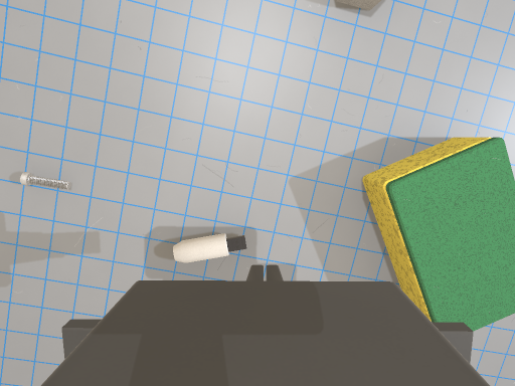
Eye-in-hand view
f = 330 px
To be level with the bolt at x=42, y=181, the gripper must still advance 2 in.
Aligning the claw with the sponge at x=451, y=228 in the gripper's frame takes 4 in right and 0 in up.
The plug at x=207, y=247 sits 3 in from the gripper's fingertips.
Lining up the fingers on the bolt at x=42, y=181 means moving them 5 in left and 1 in up.
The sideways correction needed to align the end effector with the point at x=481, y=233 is 5 in right.
